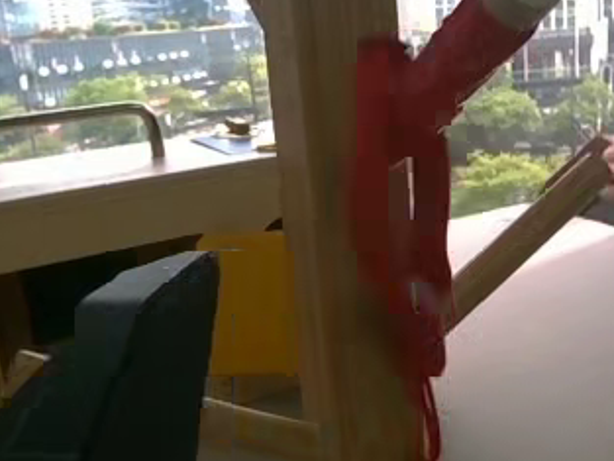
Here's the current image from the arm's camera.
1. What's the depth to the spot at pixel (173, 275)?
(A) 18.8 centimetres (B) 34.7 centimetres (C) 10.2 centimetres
(C)
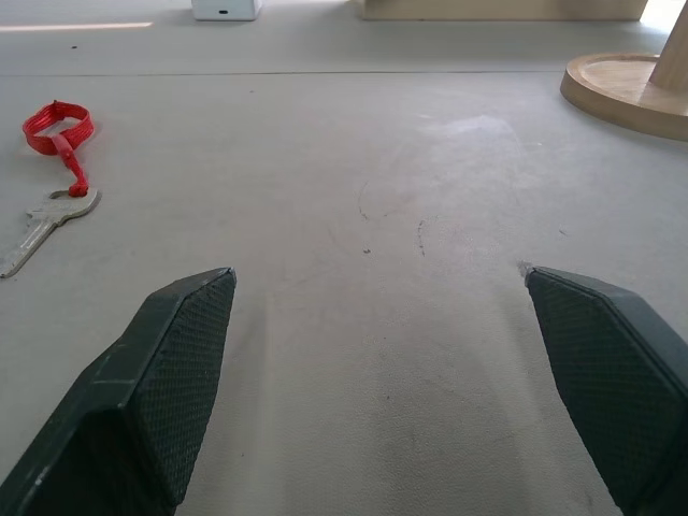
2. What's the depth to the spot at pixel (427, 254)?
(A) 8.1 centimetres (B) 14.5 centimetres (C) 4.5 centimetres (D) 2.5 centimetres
(B)
